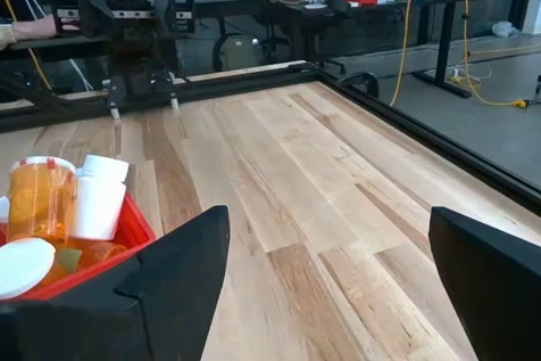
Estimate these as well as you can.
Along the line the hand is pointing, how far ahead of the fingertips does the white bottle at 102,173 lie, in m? 0.190 m
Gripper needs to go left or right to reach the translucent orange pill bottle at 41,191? Left
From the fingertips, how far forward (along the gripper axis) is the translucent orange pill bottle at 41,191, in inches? 6.1 in
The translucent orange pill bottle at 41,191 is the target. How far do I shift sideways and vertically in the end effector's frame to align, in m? 0.208 m left, 0.068 m down
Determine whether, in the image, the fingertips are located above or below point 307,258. Above
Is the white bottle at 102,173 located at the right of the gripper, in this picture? No
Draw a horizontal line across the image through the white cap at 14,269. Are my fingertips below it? No
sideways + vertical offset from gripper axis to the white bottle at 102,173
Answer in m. 0.177 m left, 0.067 m down
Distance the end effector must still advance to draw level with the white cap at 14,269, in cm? 10.6 cm
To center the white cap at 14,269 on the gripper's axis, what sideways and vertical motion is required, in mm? 201 mm left, 100 mm down
